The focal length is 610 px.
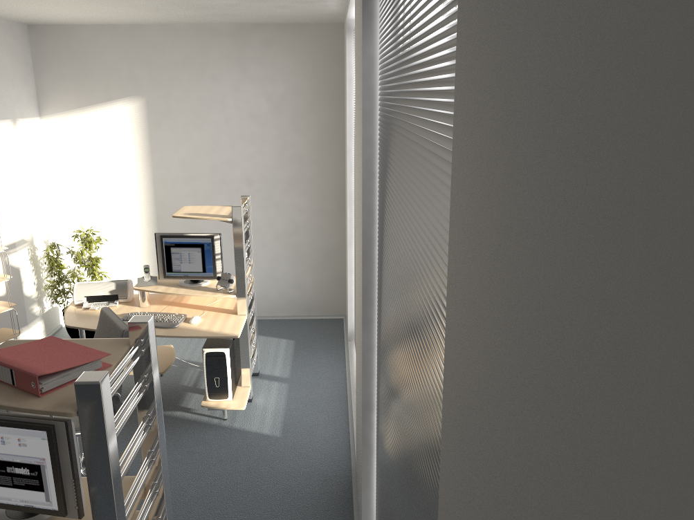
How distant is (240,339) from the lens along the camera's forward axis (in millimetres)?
4680

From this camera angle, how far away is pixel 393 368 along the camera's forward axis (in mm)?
2045

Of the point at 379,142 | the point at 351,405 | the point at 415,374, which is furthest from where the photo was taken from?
the point at 351,405

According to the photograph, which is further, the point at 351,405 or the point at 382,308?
the point at 351,405

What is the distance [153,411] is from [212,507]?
161 centimetres

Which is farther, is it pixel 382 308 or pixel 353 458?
pixel 353 458

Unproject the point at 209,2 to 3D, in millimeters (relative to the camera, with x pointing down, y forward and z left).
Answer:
(-1884, 4487, 1002)

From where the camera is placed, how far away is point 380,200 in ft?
8.30

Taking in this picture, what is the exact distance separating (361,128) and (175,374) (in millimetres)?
3454

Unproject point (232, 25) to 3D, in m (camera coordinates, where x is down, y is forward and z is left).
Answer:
(-2.23, 5.85, 1.09)

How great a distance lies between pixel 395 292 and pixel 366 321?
0.91 meters

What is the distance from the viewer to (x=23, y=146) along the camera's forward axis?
571cm

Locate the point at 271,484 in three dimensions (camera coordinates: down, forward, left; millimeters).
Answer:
(1395, 3808, 469)

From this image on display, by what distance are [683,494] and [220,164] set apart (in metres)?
6.22

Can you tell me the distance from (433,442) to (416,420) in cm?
26

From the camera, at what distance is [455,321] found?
64 centimetres

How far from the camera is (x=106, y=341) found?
2227 millimetres

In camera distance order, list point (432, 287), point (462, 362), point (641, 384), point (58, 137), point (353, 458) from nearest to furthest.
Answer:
point (641, 384) → point (462, 362) → point (432, 287) → point (353, 458) → point (58, 137)

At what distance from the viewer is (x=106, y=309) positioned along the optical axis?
3834 millimetres

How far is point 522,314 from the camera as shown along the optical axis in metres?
0.41

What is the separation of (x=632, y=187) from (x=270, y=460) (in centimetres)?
408

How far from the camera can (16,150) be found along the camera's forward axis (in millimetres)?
5582
